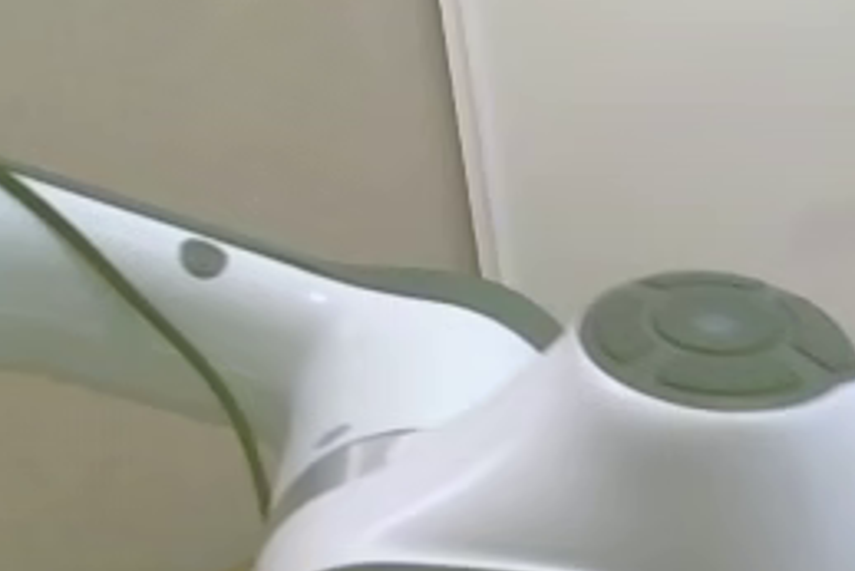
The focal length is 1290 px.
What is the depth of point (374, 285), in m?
0.42
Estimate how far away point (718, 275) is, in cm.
34.8
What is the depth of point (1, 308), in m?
0.37
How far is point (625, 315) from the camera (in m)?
0.32
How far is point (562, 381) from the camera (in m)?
0.32
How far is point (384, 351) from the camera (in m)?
0.40
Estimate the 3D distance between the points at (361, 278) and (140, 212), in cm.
7.2
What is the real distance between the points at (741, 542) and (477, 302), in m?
0.15
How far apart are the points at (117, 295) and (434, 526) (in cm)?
13.8
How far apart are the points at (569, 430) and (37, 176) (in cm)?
19.1
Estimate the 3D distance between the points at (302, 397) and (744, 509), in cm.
16.9
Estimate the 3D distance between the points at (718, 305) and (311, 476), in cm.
12.2
